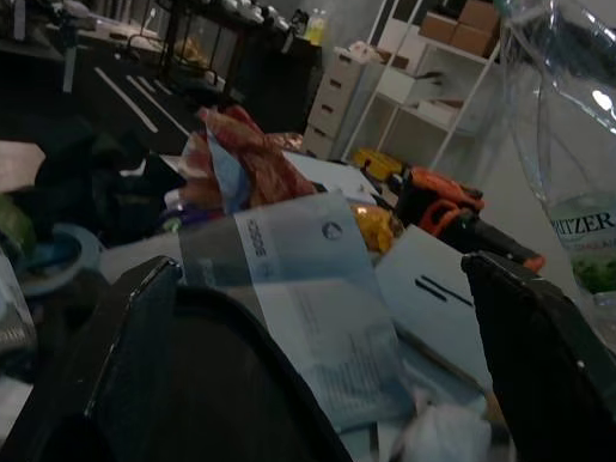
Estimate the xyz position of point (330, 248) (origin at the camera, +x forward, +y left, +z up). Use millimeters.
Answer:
(313, -14, -10)

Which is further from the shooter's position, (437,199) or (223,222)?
(437,199)

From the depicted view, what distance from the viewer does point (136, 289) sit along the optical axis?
8.7 cm

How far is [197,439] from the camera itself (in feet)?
0.571

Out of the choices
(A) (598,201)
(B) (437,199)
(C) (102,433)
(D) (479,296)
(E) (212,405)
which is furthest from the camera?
(B) (437,199)

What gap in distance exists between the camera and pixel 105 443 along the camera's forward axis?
0.217 ft

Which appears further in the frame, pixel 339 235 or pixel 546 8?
pixel 339 235

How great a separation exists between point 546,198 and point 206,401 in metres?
0.185

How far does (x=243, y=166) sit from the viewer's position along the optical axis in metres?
0.360

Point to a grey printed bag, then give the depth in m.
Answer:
[302, 280], 0.294 m

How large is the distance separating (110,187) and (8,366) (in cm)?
15.9

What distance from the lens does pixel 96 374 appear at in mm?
69

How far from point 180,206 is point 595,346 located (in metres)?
0.306

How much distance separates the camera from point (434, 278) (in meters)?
0.337

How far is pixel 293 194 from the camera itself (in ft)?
1.231

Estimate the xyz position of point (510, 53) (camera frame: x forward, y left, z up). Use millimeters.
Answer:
(244, -101, 89)

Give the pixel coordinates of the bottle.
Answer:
(587, 138)

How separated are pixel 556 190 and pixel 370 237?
180mm

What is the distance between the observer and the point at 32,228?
0.283 meters
